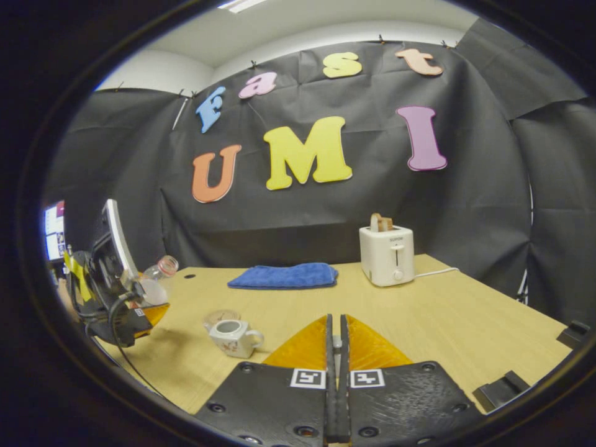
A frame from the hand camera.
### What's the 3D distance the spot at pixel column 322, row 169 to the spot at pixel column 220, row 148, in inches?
23.8 in

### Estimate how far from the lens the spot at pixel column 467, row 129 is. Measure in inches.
18.6 in

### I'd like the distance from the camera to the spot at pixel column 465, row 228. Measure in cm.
54.4 cm

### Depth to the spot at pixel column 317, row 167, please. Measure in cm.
76.3 cm

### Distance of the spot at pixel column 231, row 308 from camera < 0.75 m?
yes

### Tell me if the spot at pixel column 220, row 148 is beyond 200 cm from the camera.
no

